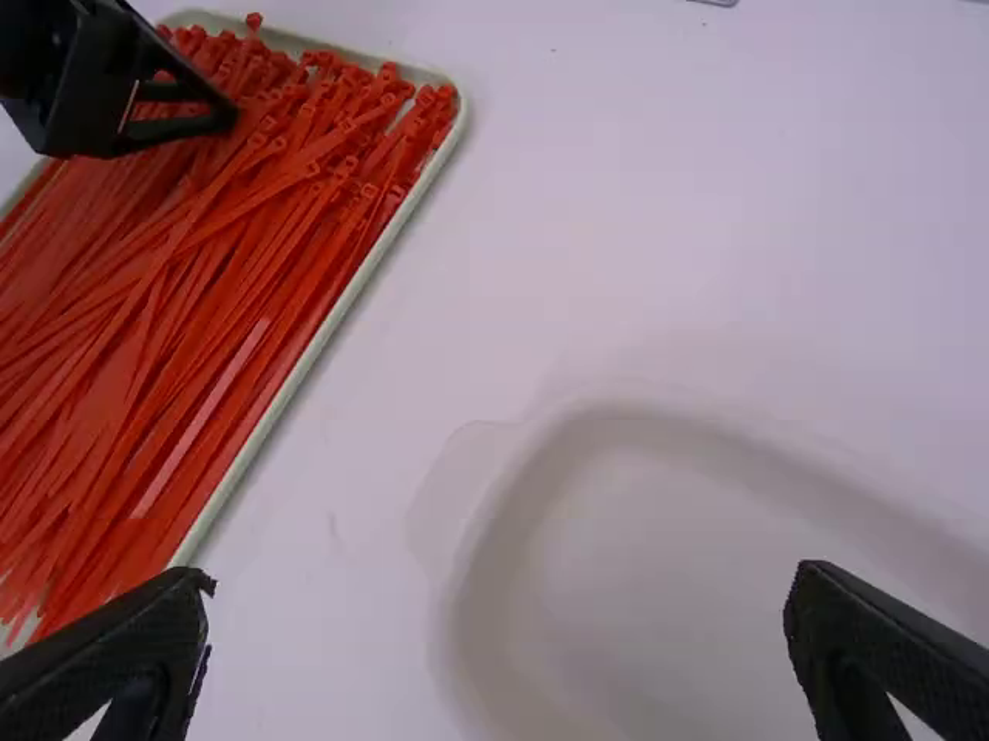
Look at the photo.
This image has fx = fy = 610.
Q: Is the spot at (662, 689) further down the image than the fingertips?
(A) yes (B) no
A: (A) yes
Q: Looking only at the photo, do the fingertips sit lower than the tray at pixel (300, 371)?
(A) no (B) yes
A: (B) yes
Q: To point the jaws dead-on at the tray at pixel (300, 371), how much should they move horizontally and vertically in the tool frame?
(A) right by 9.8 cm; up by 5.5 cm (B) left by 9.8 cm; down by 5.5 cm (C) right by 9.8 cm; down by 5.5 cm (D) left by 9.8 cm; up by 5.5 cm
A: (B) left by 9.8 cm; down by 5.5 cm
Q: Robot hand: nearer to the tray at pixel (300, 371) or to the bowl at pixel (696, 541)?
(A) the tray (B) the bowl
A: (B) the bowl
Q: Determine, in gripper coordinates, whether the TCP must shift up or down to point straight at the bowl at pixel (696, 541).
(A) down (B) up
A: (A) down
